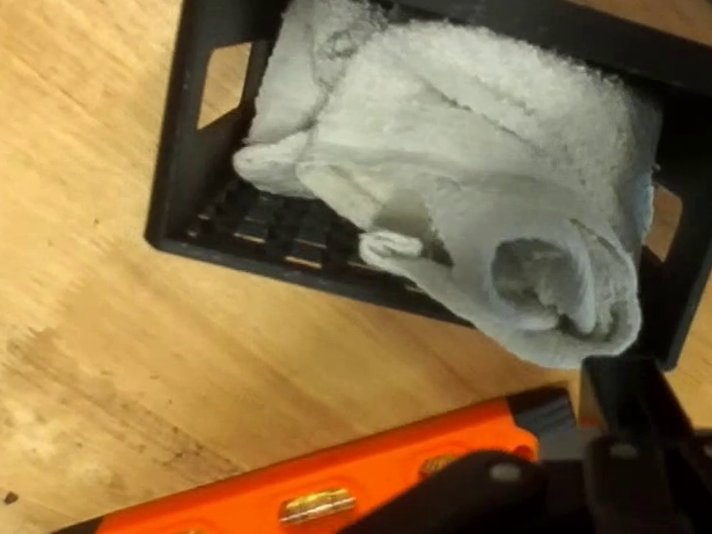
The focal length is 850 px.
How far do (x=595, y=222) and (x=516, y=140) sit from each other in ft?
0.09

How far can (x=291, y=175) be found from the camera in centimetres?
25.0

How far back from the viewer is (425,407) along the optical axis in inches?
14.07

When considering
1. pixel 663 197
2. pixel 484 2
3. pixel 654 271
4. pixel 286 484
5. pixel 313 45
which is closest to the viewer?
pixel 484 2

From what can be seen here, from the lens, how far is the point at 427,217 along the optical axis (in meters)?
0.20

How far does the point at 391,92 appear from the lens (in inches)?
8.18

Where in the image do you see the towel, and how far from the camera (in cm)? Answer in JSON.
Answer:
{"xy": [477, 121], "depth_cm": 19.5}

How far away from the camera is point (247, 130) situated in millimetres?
277

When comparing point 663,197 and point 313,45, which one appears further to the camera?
point 663,197

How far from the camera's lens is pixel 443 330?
0.35 metres

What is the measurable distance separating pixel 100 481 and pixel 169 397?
4.9 cm

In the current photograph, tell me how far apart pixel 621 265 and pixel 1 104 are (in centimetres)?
24.2

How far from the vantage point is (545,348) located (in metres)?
0.19

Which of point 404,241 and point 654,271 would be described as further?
point 654,271

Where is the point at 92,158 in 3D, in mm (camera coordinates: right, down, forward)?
(-97, -40, 335)

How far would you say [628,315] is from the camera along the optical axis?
0.18 metres

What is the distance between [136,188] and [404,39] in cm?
16.9

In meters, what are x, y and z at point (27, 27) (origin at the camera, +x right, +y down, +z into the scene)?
(-0.114, -0.084, 0.322)
